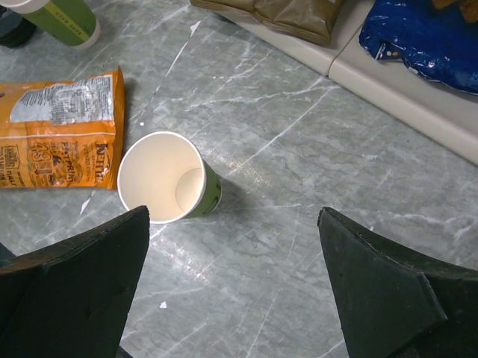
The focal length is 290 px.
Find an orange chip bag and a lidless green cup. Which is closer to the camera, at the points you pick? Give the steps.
Orange chip bag: pixel (62, 128), depth ≈ 40.2 cm
Lidless green cup: pixel (165, 175), depth ≈ 34.8 cm
Compare the depths: 34.8 < 40.2
Closer to the camera: lidless green cup
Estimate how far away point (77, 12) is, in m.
0.408
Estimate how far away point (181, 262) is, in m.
0.366
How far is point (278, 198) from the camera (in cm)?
35.7
